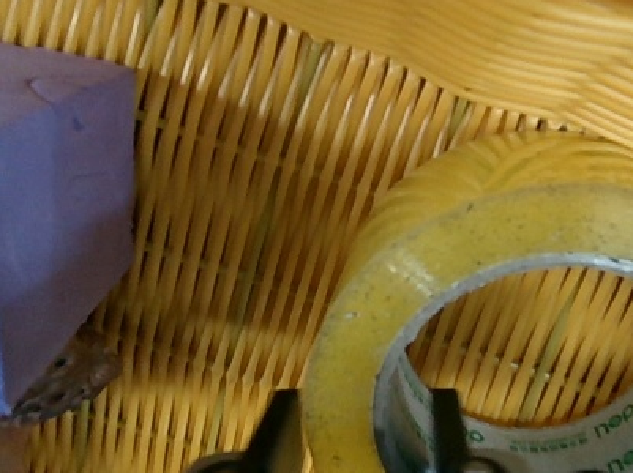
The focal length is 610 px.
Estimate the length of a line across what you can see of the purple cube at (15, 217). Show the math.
Actual size: about 8.0 cm
Opposite edges: (15, 46), (15, 401)
Size in the image = 401 - 46 = 355 px
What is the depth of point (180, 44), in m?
0.149
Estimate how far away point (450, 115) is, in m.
0.152
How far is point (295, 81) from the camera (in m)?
0.152
